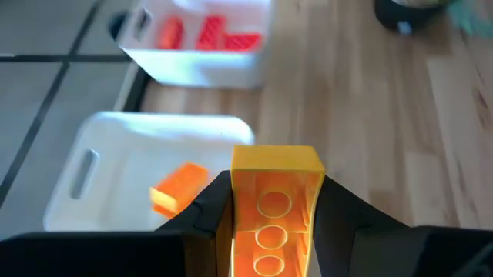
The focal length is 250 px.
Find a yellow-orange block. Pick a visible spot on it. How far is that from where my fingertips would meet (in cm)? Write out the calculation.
Where the fingertips would meet: pixel (271, 184), depth ≈ 11.0 cm
Yellow-orange block: pixel (177, 189), depth ≈ 26.7 cm
Ahead = object depth - fingertip depth = 26.7 - 11.0 = 15.7 cm
Right of the fingertips ≈ -8.6 cm
Down from the fingertips ≈ 3.3 cm
Straight-line distance = √(ahead² + right² + down²) = √(15.7² + (-8.6)² + 3.3²) = 18.2 cm
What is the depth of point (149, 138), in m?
0.33
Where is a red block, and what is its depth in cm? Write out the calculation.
Pixel: (209, 42)
Edges: (201, 31), (223, 35)
Span in the image = √((223 - 201)² + (35 - 31)²) = 22 px
Real span ≈ 3.6 cm
Distance = focal length × real span / span in the image = 250 × 3.6 / 22 = 40.9 cm
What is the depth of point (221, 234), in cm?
7.1
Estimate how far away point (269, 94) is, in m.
0.36
